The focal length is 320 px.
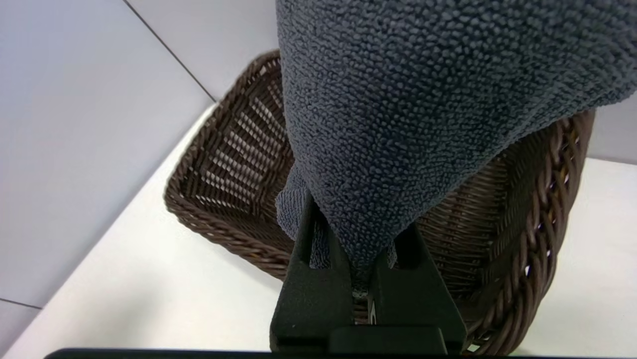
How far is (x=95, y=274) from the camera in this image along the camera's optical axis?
437 millimetres

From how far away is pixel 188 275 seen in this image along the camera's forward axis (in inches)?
14.42

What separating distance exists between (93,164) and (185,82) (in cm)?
18.8

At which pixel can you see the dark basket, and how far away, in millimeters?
[229,234], 235 millimeters

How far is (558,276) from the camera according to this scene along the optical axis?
0.222m

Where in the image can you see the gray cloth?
[398,109]

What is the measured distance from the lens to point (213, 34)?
1.299 ft

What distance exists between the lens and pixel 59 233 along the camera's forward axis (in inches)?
17.55

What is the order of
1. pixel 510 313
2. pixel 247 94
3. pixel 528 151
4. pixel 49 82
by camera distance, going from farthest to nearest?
1. pixel 49 82
2. pixel 247 94
3. pixel 528 151
4. pixel 510 313

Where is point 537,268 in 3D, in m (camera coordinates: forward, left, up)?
(0.140, -0.094, -0.038)

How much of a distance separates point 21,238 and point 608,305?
608 millimetres

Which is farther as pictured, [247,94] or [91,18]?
[91,18]

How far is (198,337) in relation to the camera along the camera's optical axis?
31.5 cm

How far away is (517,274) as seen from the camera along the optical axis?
142 millimetres

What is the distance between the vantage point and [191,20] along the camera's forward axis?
393 mm

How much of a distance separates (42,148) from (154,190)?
14.2 centimetres

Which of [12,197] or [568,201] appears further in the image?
[12,197]

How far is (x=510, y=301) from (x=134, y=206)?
50.8 cm

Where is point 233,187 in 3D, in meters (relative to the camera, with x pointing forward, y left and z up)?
(0.342, 0.092, -0.006)
